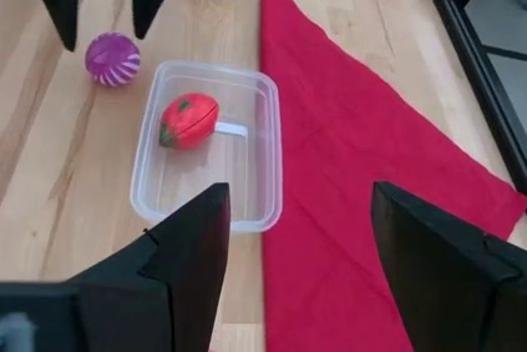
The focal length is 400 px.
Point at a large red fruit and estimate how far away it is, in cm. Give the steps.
Position in the image: (188, 120)
Edge pixels: (161, 121), (216, 121)
Size in the image = 216 − 161 = 55 px
Physical size ≈ 5.1 cm
Depth = focal length × physical size / size in the image = 400 × 5.1 / 55 = 37.1 cm
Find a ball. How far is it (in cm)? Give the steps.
Position in the image: (113, 53)
Edge pixels: (93, 40), (131, 78)
Size in the image = √((131 − 93)² + (78 − 40)²) = 54 px
Physical size ≈ 5.2 cm
Depth = focal length × physical size / size in the image = 400 × 5.2 / 54 = 38.5 cm
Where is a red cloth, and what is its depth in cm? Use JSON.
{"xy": [360, 140], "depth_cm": 45.9}
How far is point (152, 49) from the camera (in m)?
0.470
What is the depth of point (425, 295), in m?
0.077
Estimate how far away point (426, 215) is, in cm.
8.2
